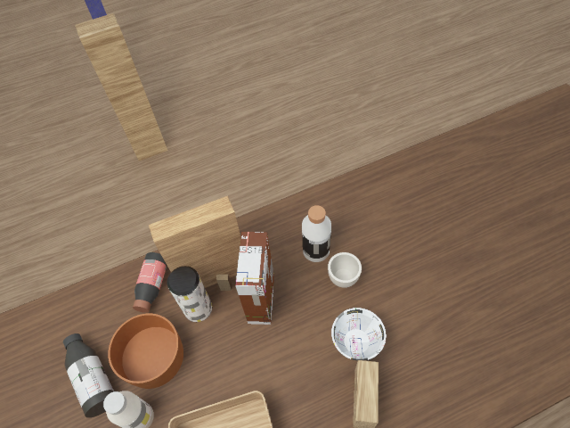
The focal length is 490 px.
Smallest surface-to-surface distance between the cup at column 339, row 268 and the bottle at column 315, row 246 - 2.1 cm
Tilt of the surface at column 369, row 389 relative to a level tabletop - 0 degrees
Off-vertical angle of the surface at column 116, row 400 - 90 degrees
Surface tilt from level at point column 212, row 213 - 1 degree
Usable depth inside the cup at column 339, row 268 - 4.3 cm
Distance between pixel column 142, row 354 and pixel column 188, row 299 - 15.6 cm
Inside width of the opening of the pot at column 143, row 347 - 11.2 cm
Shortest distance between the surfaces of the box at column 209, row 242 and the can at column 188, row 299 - 0.9 cm
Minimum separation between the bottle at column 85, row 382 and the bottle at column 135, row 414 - 1.8 cm
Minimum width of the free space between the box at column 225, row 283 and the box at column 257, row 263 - 3.7 cm
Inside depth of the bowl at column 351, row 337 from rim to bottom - 4.3 cm
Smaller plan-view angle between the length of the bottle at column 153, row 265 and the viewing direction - 13 degrees
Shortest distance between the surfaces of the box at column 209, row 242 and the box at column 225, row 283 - 0.7 cm
